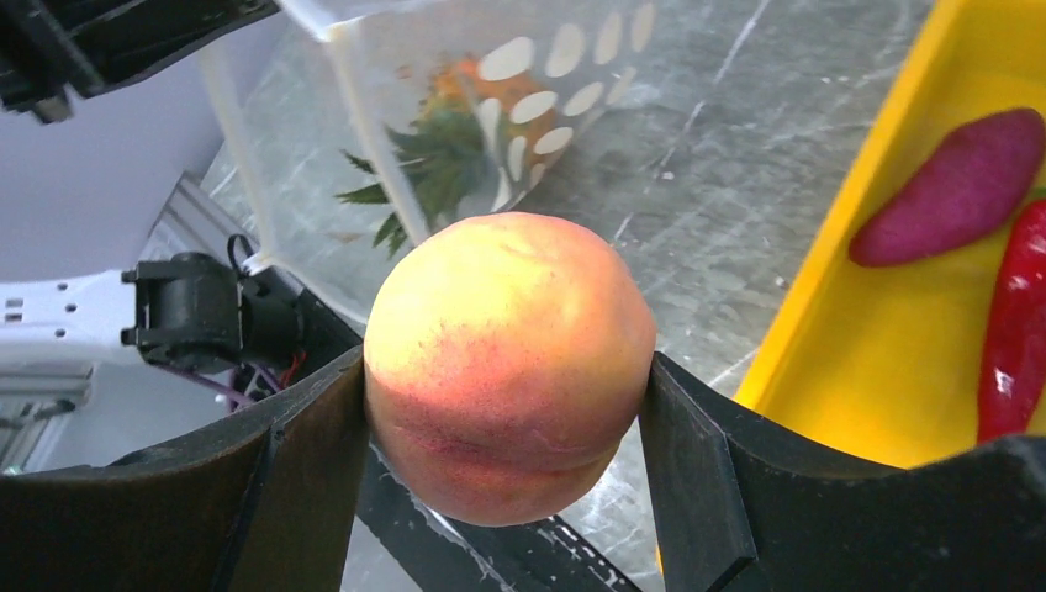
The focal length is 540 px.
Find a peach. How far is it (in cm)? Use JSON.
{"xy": [510, 338], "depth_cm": 10.9}
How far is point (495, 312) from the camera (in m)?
0.11
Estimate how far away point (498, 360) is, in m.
0.11
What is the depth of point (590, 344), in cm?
11.2
